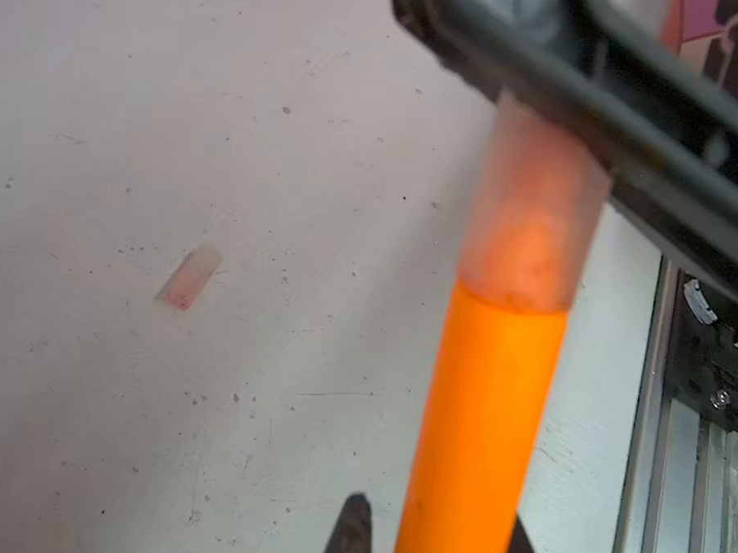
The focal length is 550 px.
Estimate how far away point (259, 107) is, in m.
0.42
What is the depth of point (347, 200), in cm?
39.4
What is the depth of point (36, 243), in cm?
30.6
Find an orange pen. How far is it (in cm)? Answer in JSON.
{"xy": [555, 182], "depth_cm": 6.0}
